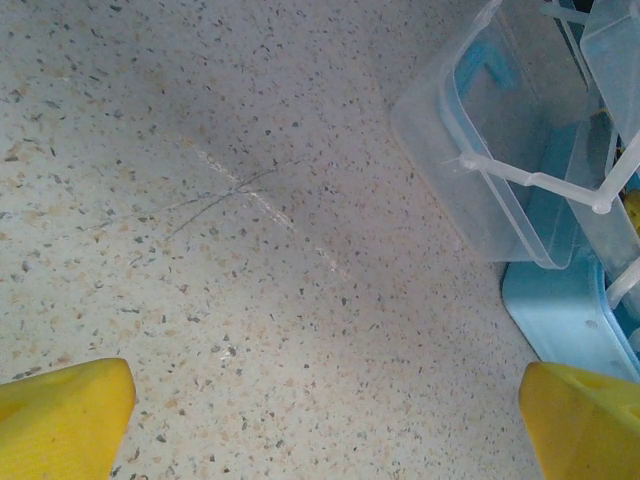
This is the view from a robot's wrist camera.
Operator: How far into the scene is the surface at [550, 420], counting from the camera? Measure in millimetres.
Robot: Estimated at 82 millimetres.
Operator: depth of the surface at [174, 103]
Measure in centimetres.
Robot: Around 16.6 centimetres.
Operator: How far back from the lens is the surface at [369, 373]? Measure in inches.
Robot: It's about 8.3 inches away.
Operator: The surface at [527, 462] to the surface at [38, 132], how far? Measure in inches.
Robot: About 14.4 inches apart.
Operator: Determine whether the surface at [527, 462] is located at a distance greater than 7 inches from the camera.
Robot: yes
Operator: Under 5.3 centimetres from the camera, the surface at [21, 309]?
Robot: no
